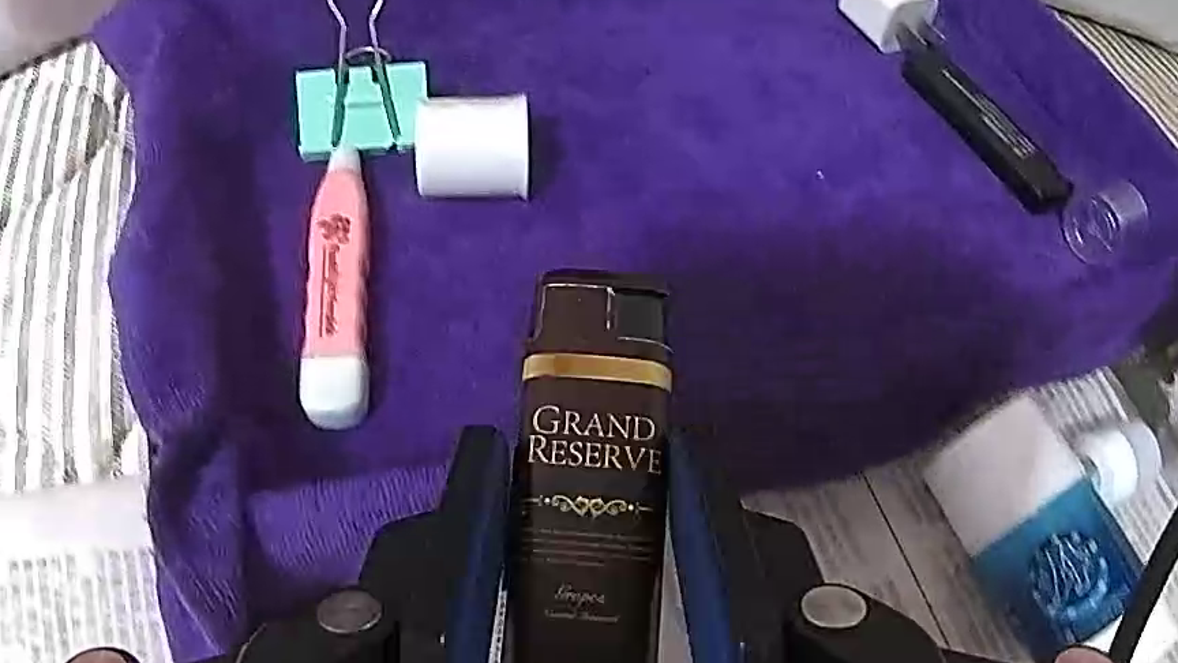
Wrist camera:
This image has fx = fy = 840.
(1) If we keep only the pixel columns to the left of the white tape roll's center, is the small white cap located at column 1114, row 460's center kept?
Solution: no
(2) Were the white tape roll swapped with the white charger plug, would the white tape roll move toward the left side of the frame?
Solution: no
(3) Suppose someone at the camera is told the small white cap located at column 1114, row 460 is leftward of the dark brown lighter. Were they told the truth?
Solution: no
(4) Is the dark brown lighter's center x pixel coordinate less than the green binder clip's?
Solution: no
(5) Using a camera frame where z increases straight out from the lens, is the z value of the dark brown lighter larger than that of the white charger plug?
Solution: no
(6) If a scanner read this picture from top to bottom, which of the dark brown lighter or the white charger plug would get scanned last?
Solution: the dark brown lighter
